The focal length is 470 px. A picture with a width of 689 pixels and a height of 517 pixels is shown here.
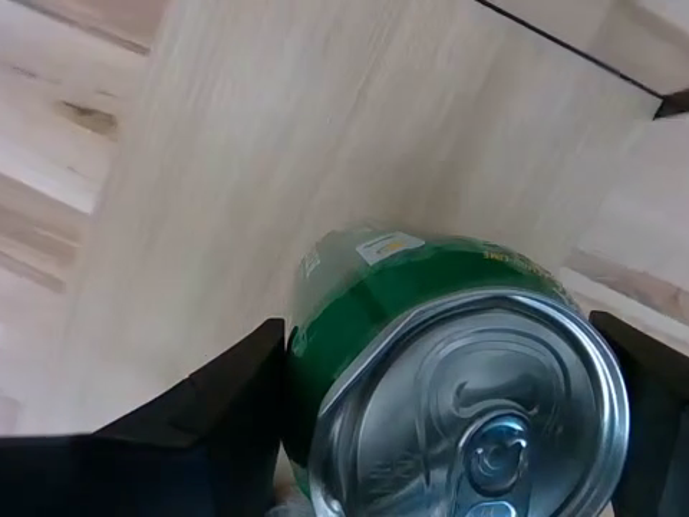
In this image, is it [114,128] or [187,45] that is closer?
[187,45]

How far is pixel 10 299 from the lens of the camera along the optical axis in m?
0.286

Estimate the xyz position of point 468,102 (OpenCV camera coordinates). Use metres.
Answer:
(0.051, -0.064, 0.187)

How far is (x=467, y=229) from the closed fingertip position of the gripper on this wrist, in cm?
10.1

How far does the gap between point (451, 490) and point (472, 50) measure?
0.166 metres

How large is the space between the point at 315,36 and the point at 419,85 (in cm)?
4.7

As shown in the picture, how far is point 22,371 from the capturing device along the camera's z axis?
295 millimetres

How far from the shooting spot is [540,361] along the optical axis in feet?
0.244

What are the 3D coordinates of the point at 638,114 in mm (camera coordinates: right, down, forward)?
(119, -58, 181)

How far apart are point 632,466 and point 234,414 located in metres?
0.063

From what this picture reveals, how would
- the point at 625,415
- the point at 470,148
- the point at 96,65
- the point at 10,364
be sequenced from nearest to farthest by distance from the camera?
the point at 625,415, the point at 470,148, the point at 96,65, the point at 10,364

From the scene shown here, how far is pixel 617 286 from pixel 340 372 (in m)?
0.216

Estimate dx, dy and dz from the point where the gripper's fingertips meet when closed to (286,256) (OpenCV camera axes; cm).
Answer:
(-4.2, -2.1, 10.1)

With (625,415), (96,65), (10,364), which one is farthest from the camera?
(10,364)

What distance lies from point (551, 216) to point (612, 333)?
0.118 meters

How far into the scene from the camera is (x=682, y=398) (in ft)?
0.203

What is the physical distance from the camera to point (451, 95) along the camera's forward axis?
18.7 centimetres

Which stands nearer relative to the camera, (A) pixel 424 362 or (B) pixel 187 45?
(A) pixel 424 362

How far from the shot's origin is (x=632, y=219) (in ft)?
0.746

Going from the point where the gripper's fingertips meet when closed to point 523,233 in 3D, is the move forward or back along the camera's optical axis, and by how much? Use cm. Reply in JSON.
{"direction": "forward", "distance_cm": 8.5}

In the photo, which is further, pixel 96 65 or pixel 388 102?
pixel 96 65

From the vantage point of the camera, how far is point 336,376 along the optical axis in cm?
7.4

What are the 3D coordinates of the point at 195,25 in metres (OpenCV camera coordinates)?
(-0.061, -0.096, 0.195)

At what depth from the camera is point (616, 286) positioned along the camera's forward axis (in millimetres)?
234

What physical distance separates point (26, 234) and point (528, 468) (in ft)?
0.975

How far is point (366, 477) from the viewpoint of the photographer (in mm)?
76

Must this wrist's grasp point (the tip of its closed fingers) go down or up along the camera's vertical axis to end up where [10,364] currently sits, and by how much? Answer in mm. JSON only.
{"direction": "down", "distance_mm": 45}
